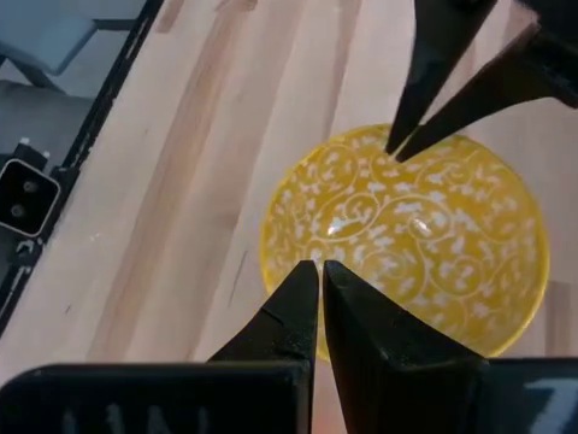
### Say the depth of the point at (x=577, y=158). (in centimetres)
22.5 centimetres

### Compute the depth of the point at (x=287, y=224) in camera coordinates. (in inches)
7.9 inches

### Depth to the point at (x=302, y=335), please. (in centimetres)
6.5 centimetres

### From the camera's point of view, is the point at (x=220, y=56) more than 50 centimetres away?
no

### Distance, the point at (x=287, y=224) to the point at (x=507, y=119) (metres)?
0.158 metres

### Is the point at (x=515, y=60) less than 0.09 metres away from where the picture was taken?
no

